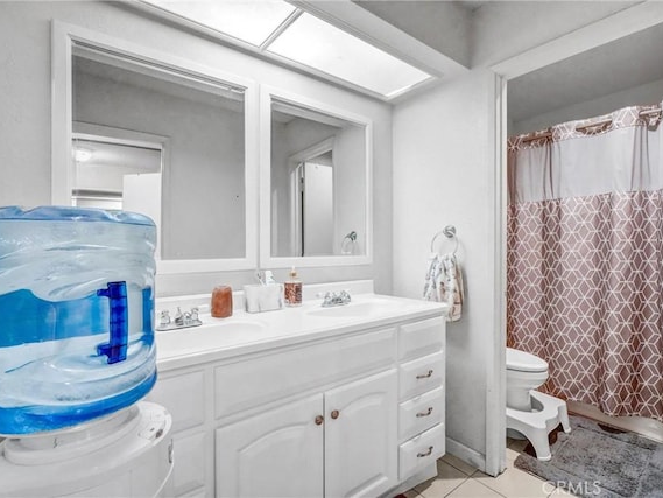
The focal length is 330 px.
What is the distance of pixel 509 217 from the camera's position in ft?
8.71

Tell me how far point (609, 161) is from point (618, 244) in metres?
0.55

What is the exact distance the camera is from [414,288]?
2062 millimetres

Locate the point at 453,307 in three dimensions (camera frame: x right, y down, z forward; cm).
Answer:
(65, 31, 173)

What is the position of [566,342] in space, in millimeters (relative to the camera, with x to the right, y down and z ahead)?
(1668, 660, 2317)

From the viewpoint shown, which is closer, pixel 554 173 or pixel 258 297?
pixel 258 297

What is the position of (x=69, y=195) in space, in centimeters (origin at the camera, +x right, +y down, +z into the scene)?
(-93, -19, 117)

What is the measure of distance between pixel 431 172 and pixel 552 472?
172 cm

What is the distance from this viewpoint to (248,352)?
1.01m

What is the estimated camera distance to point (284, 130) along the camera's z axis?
172cm

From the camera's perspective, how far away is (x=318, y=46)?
1.57m

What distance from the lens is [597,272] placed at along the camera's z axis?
7.18ft

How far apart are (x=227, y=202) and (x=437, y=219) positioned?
1179mm

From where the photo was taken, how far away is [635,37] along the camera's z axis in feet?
6.01

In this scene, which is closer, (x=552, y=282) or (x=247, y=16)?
(x=247, y=16)

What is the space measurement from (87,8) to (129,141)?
47 cm

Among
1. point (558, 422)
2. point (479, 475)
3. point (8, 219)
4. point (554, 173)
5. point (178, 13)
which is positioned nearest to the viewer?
point (8, 219)

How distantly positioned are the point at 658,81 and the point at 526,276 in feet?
5.30

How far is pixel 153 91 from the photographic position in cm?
136

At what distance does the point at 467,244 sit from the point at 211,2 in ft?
5.30

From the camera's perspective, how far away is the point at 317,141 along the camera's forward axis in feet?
6.13

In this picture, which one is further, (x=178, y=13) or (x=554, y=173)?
(x=554, y=173)

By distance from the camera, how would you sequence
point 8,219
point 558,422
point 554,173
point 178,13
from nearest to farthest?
point 8,219, point 178,13, point 558,422, point 554,173
